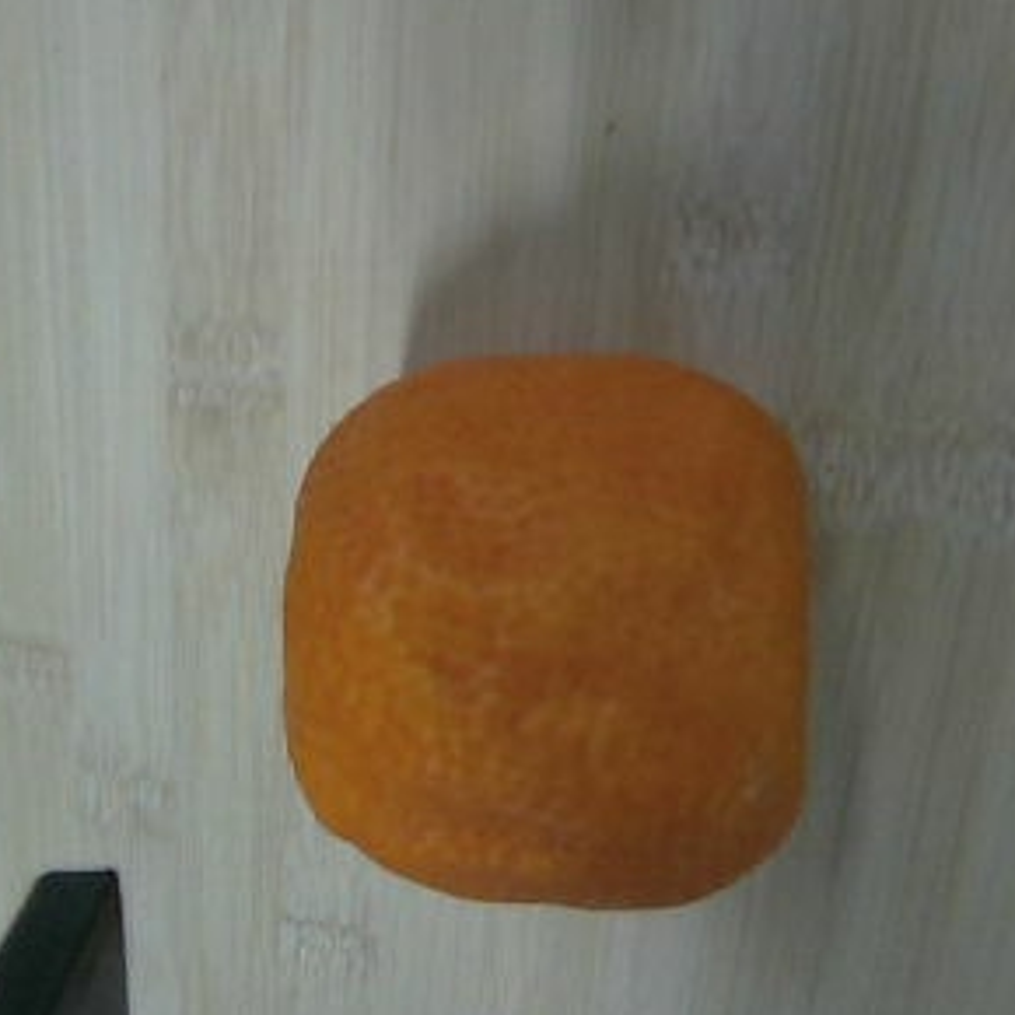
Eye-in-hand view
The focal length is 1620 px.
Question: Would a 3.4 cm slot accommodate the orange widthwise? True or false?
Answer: false

